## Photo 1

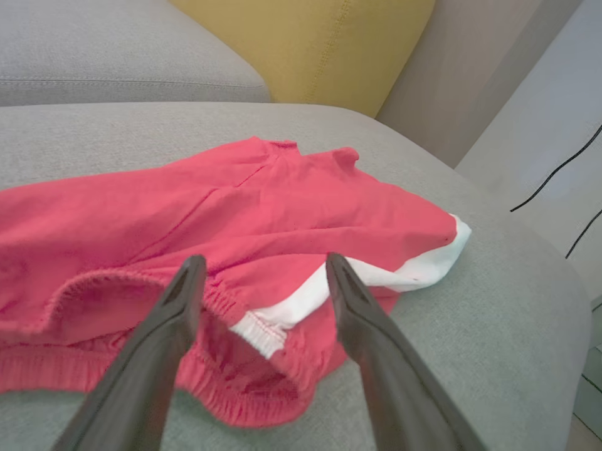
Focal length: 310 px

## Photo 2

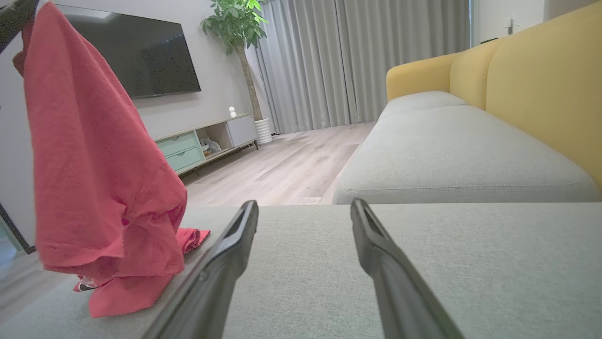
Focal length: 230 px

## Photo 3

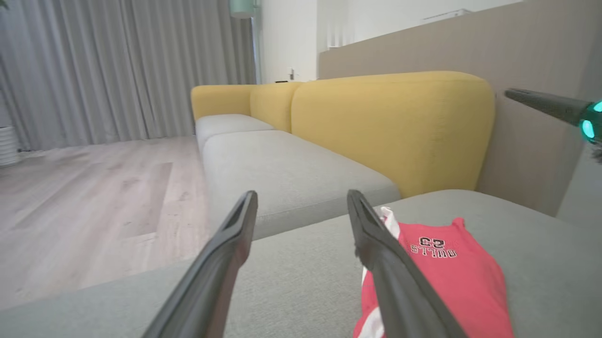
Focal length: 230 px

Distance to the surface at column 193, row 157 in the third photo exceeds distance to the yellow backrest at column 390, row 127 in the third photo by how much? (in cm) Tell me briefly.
Just about 139.3 cm.
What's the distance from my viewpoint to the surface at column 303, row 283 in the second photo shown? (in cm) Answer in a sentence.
It's about 26.7 cm away.
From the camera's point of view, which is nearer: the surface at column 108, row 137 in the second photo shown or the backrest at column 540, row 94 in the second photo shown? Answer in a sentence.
That would be the surface at column 108, row 137 in the second photo shown.
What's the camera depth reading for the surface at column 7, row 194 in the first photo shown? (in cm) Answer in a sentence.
I'd say 10.8 cm.
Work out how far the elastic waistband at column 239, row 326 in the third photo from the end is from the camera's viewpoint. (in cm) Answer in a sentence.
It's roughly 11.6 cm from the lens.
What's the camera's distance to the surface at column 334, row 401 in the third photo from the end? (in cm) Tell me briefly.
15.3 cm from the camera.
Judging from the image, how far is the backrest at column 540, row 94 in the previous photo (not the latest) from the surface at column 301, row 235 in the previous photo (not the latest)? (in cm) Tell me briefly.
Estimated: 88.0 cm.
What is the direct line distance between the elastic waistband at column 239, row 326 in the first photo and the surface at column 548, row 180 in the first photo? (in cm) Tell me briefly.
Close to 105.0 cm.
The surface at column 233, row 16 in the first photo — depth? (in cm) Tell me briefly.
73.1 cm, roughly.
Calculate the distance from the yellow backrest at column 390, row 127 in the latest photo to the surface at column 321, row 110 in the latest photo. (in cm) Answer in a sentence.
That's roughly 50.1 cm.
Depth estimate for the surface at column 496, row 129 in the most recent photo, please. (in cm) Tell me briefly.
Estimated at 77.5 cm.
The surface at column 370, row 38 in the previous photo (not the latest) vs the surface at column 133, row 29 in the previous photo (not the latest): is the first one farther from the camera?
Yes.
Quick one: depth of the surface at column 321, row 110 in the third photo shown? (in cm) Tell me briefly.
Close to 122.5 cm.
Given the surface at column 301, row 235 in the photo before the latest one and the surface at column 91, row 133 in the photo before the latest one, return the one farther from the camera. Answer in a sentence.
It's the surface at column 301, row 235 in the photo before the latest one.
